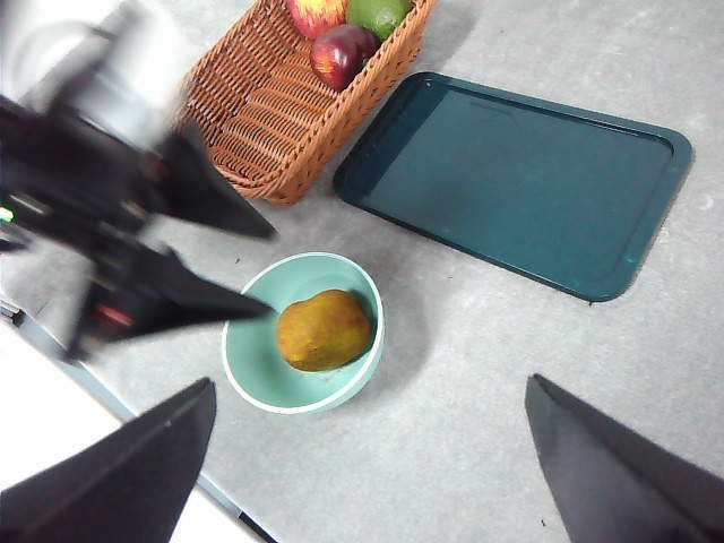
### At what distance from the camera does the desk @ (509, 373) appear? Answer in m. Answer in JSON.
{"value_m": 0.358}

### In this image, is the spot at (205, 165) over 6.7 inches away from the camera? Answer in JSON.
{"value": true}

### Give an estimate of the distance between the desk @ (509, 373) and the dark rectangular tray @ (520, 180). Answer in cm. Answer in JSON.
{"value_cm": 16.5}

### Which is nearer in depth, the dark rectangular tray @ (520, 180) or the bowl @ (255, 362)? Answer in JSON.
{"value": "bowl"}

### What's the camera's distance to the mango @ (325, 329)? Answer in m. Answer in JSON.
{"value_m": 0.361}

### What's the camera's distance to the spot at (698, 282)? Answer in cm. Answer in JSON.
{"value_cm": 35.3}

